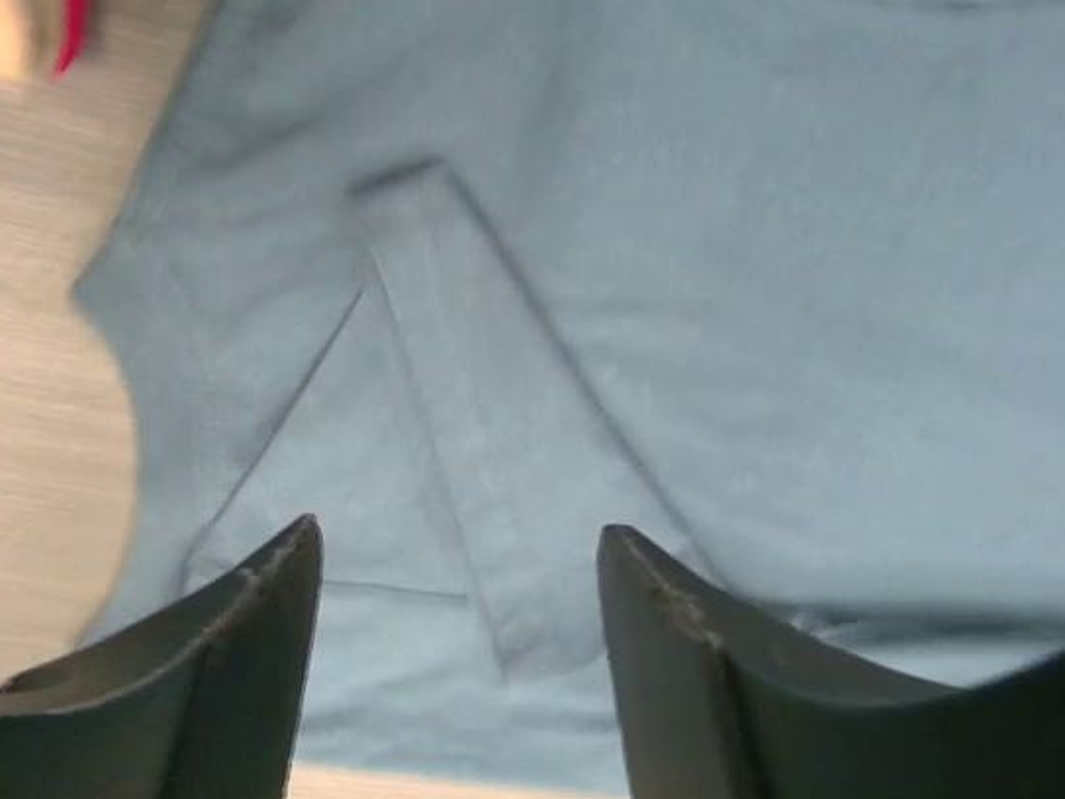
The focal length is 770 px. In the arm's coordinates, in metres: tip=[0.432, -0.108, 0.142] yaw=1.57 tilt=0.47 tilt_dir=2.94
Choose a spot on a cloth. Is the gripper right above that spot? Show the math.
Cloth: pixel (492, 263)
Where the gripper would land: (433, 347)
Error right in the image ≈ 0.020 m
Error up in the image ≈ 0.028 m
Image right, in the arm's axes = (cos(yaw), sin(yaw)) = (cos(1.57), sin(1.57)) = (0.001, 1.000)
Image up, in the arm's axes = (-sin(yaw), cos(yaw)) = (-1.000, 0.001)
Move = error right · image right + error up · image up = 0.020 · (0.001, 1.000) + 0.028 · (-1.000, 0.001) = (-0.028, 0.020) m
Target = tip + move = (0.432, -0.108) + (-0.028, 0.020) = (0.404, -0.088) m
Length of the move = √((-0.028)² + 0.020²) = 0.034 m
Lined up (within 0.02 m)? 0.034 ≥ 0.02, so no
